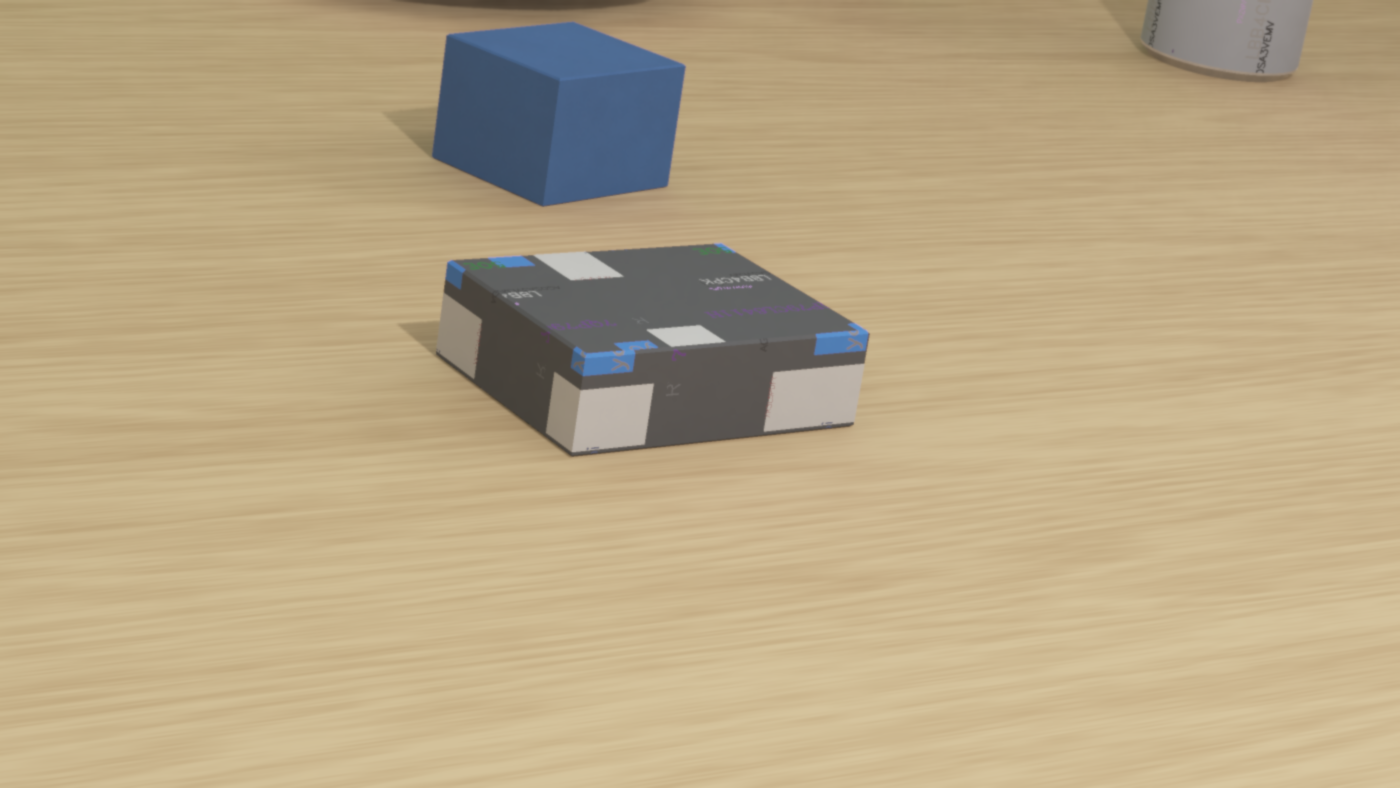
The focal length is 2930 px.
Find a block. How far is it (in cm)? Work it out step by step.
Location: (557, 112)
Endpoints: (438, 100), (676, 128)
Size in the image = sqrt((676 - 438)**2 + (128 - 100)**2) = 240 px
Actual size ~ 7.5 cm
Distance from the camera = focal length * actual size / size in the image = 2930 * 7.5 / 240 = 91.6 cm
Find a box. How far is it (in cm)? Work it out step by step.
Location: (649, 347)
Endpoints: (446, 362), (869, 336)
Size in the image = sqrt((869 - 446)**2 + (362 - 336)**2) = 424 px
Actual size ~ 10.9 cm
Distance from the camera = focal length * actual size / size in the image = 2930 * 10.9 / 424 = 75.3 cm
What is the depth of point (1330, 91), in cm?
120.3
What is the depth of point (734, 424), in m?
0.734
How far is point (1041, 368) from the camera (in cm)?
82.4
